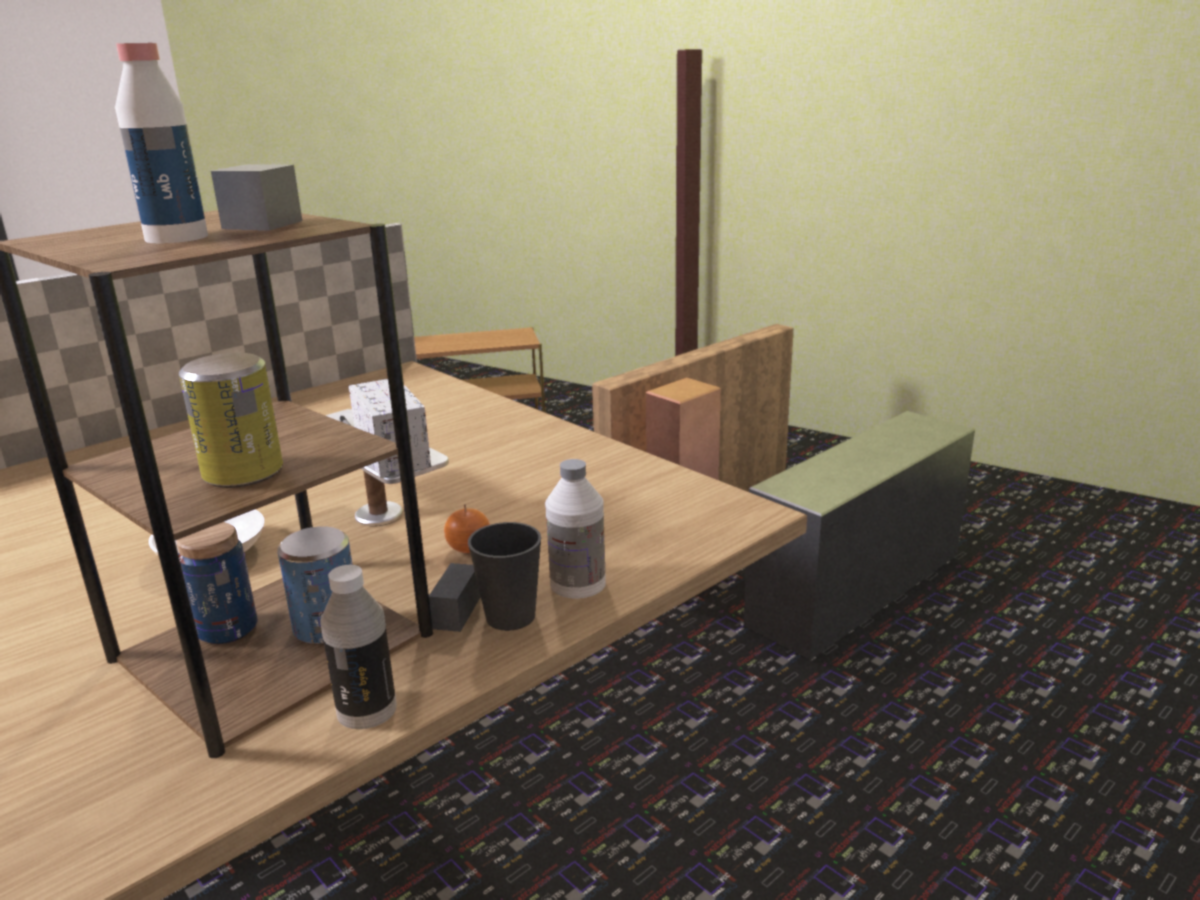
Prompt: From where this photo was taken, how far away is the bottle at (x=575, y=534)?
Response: Approximately 104.5 centimetres.

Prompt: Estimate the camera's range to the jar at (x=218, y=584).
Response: Approximately 97.0 centimetres.

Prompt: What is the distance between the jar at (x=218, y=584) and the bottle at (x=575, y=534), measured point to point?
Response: Approximately 38.6 centimetres.

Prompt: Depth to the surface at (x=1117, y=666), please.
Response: Approximately 231.3 centimetres.

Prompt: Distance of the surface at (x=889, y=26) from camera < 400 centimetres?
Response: Yes.

